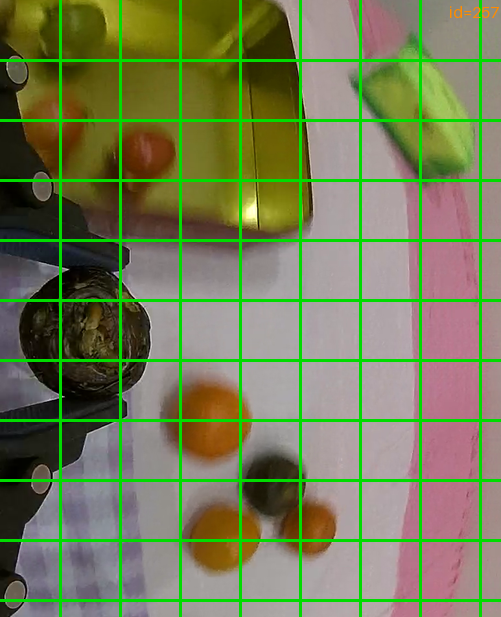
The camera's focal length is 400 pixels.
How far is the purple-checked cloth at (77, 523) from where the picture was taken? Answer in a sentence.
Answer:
The photo places the purple-checked cloth at (77, 523) at a depth of 6 inches.
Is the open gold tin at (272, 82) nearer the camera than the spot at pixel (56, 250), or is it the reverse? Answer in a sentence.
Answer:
Of the two, the open gold tin at (272, 82) and the spot at pixel (56, 250), the one nearest the camera is the spot at pixel (56, 250).
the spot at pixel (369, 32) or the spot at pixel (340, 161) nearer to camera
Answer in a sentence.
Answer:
In this photo, of the spot at pixel (369, 32) and the spot at pixel (340, 161), the one closer to the camera is the spot at pixel (340, 161).
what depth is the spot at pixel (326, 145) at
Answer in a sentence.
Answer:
From the lens, the spot at pixel (326, 145) is about 11 inches away.
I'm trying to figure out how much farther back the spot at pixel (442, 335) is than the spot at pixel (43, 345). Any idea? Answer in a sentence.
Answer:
The camera's distance to the spot at pixel (442, 335) is greater than its distance to the spot at pixel (43, 345) by 10 inches.
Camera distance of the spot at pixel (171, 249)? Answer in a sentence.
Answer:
The spot at pixel (171, 249) appears at a camera distance of 8 inches.
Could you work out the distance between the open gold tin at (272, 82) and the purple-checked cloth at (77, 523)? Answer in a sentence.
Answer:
The open gold tin at (272, 82) and the purple-checked cloth at (77, 523) are 11 inches apart.
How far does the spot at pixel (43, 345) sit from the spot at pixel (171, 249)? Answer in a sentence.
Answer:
The spot at pixel (171, 249) and the spot at pixel (43, 345) sit about 4 inches from each other.
